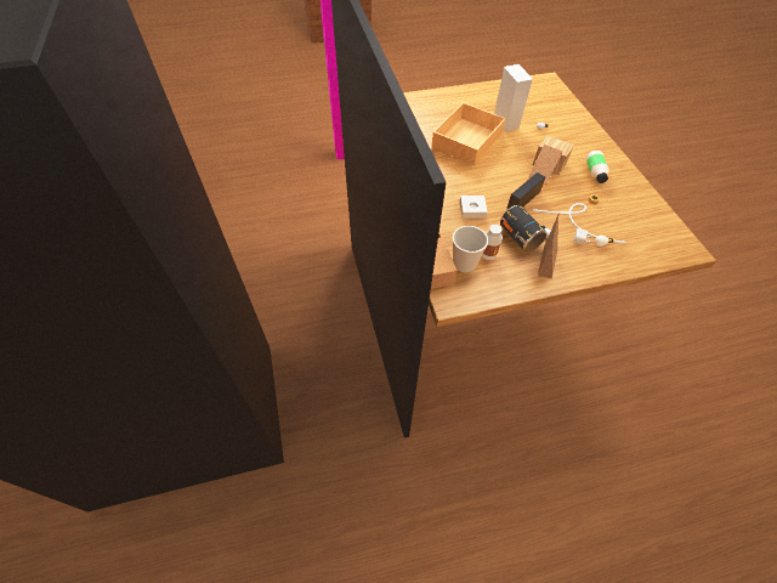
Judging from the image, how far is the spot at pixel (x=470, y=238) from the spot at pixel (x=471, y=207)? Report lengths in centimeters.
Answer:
16.7
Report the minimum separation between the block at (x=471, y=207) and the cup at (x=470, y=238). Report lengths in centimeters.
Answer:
12.8
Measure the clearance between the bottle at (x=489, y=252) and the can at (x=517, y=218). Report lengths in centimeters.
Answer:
4.8
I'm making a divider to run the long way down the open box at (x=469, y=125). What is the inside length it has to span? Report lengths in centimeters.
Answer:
18.7
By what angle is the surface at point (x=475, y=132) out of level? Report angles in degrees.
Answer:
0
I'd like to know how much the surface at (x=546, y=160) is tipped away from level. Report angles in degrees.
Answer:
49
